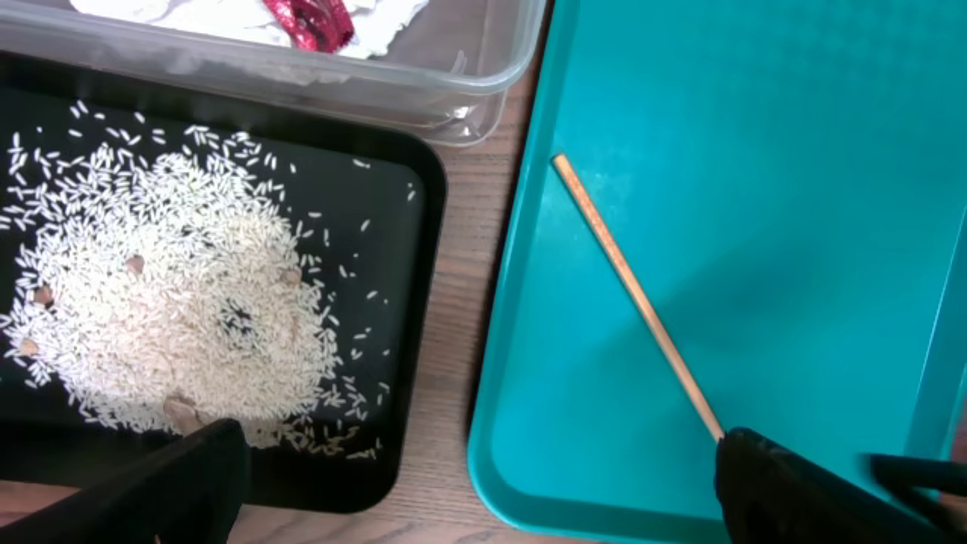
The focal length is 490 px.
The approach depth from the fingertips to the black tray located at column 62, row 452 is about 0.112 metres.
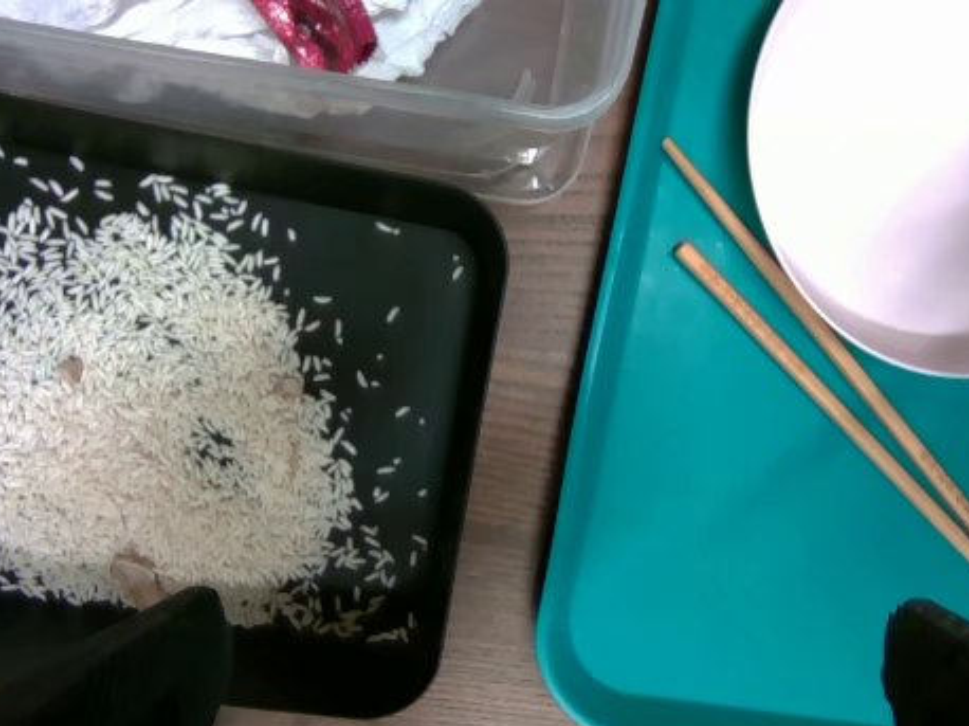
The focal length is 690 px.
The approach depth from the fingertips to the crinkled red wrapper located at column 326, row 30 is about 0.180 metres.
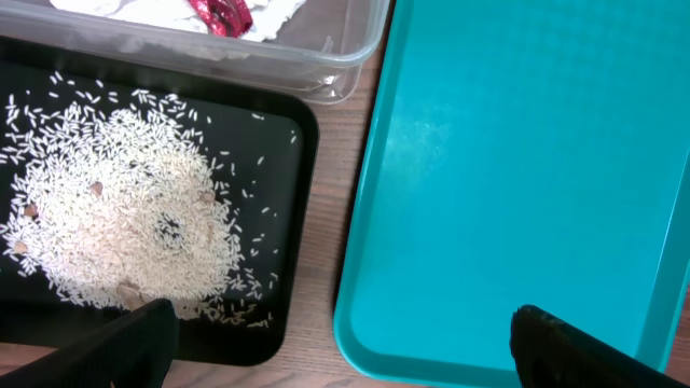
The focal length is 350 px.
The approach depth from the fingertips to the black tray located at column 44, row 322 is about 0.112 metres.
